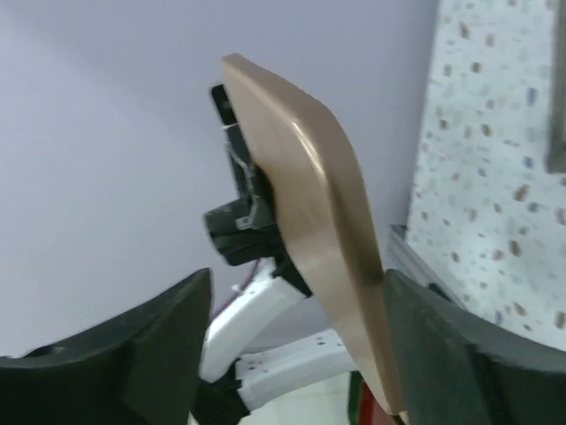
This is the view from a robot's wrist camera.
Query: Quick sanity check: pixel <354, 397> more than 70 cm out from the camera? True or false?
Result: true
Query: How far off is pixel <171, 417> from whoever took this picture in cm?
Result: 9.8 cm
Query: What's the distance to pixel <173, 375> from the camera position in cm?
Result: 10.0 cm
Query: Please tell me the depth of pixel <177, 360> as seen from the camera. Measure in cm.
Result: 10.3 cm
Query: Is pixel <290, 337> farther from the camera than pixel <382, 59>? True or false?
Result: true
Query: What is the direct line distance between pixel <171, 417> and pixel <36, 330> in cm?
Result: 86.7 cm
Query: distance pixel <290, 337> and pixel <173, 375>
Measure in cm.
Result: 81.4 cm
